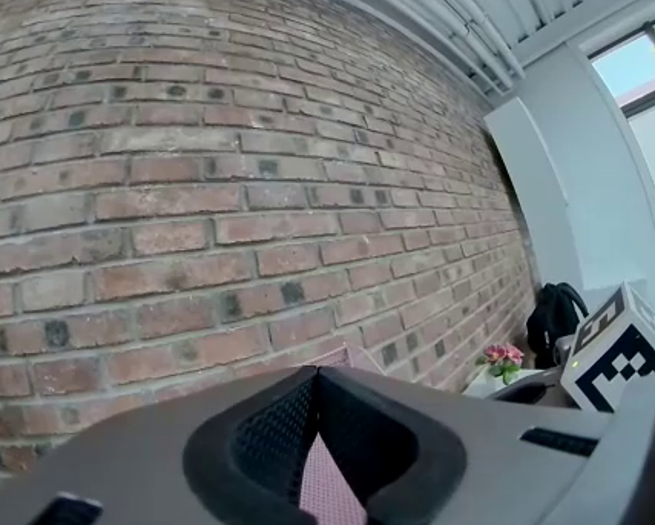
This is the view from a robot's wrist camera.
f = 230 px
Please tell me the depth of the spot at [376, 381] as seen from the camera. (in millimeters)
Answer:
93 millimeters
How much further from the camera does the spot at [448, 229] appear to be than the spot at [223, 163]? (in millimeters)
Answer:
329 millimeters
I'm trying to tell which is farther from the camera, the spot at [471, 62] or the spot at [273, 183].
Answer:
the spot at [471, 62]
